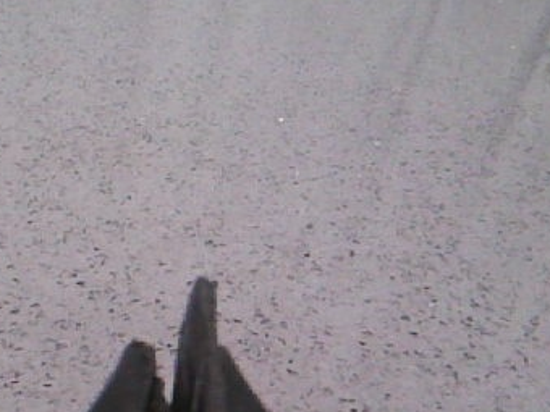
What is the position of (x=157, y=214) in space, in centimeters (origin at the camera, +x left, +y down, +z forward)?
(4.1, 0.3, 27.5)

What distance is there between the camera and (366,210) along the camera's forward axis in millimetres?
303

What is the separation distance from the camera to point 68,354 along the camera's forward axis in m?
0.205

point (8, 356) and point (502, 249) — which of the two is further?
point (502, 249)

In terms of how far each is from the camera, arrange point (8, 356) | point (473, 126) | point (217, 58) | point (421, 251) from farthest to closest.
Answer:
point (217, 58) → point (473, 126) → point (421, 251) → point (8, 356)

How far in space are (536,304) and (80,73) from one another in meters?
0.231

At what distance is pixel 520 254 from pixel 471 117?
132 mm

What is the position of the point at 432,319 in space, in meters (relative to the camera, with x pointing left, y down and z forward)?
(-0.048, 0.035, 0.249)

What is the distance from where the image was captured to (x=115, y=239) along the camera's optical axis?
256 millimetres

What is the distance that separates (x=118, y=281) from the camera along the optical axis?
236 millimetres

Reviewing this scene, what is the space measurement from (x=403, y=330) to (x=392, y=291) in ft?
0.064

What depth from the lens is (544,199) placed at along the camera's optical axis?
338mm

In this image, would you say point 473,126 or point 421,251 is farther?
point 473,126

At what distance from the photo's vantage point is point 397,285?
0.862 feet

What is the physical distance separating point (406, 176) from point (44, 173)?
148 mm

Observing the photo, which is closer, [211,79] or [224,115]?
[224,115]

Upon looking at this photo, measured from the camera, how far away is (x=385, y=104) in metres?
0.407

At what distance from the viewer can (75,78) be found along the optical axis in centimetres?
37.2

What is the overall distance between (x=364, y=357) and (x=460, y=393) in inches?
1.04

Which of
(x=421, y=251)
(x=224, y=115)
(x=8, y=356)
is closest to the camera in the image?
(x=8, y=356)

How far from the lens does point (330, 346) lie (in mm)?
229

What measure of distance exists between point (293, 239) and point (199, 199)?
0.039 m

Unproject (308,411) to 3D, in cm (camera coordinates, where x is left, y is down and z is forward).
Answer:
(-0.8, 5.2, 20.4)
